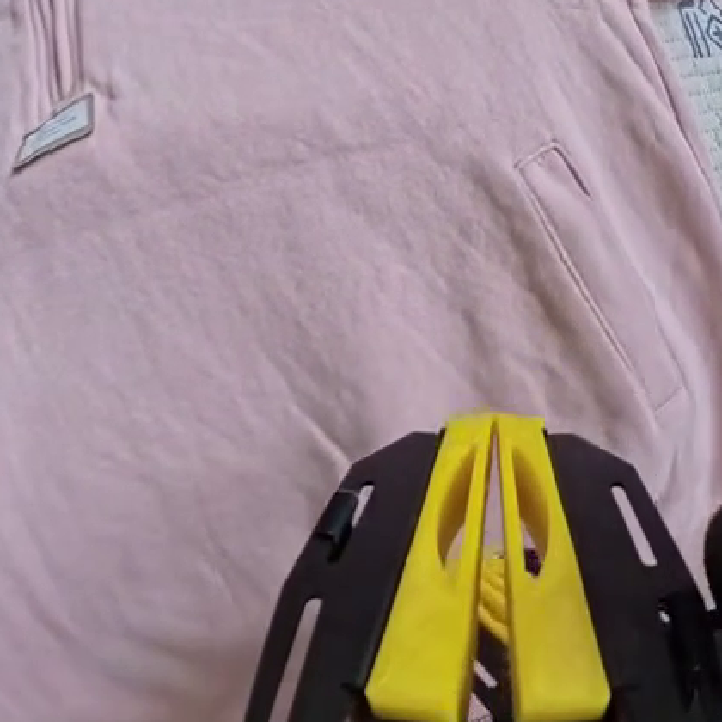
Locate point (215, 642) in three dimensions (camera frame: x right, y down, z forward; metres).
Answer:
(-0.072, 0.122, 0.196)

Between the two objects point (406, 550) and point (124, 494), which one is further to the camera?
point (124, 494)

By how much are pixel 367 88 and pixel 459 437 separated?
15.0 cm

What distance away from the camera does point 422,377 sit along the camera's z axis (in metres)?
0.190

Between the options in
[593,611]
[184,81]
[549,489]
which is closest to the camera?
[593,611]

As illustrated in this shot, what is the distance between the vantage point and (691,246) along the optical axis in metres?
0.202

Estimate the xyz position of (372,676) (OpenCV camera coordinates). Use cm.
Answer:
(-0.1, 4.5, 6.2)

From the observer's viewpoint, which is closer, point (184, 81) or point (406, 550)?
point (406, 550)

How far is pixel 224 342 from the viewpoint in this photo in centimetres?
18.9

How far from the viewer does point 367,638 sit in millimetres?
67

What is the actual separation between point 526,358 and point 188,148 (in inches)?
6.28

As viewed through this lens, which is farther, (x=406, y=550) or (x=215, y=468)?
(x=215, y=468)

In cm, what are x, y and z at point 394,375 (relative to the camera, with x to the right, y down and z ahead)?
(1.3, 0.5, 19.0)

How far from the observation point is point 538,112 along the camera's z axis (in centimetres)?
18.9

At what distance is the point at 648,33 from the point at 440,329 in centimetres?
19.8

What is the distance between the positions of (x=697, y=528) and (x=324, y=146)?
0.855 ft

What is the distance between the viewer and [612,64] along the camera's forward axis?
19.2 cm

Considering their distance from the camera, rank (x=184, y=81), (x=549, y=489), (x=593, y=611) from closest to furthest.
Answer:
(x=593, y=611)
(x=549, y=489)
(x=184, y=81)

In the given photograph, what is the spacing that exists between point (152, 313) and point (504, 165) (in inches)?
5.96

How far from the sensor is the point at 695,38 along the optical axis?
0.210 meters

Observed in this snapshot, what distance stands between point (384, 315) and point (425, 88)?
3.79 inches

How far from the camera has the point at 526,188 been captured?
0.185 metres

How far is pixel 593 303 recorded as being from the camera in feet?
0.607
